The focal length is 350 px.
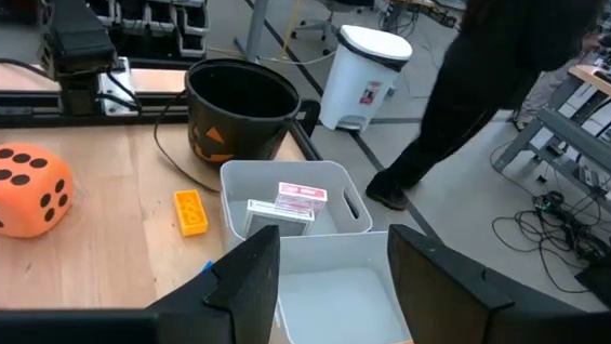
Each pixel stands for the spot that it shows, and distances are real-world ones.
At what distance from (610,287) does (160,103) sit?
93.29 inches

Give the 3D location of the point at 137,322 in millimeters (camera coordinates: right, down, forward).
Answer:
(-16, 15, 33)

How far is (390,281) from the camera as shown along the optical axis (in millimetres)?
490

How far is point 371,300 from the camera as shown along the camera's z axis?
48.1 centimetres

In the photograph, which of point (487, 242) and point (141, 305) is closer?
point (141, 305)

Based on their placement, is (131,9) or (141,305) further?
(131,9)

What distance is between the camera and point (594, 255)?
2104 millimetres

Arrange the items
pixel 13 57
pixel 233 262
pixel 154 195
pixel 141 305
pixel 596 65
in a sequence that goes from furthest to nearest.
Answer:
pixel 596 65, pixel 13 57, pixel 154 195, pixel 141 305, pixel 233 262

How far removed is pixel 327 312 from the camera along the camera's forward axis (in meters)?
0.448

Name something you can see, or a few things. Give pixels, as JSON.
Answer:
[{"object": "person", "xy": [503, 79]}]

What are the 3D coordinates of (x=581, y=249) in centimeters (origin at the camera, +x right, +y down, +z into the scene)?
(169.9, 47.8, 214.5)

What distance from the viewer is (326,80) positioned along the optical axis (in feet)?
9.302

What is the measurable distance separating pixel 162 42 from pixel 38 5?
1.827 meters

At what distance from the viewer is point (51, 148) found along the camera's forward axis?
1.658ft

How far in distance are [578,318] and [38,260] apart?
0.490 metres

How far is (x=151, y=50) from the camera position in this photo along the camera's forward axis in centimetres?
210.9

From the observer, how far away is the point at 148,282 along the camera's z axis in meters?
0.407

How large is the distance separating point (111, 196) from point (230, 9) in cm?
331.1
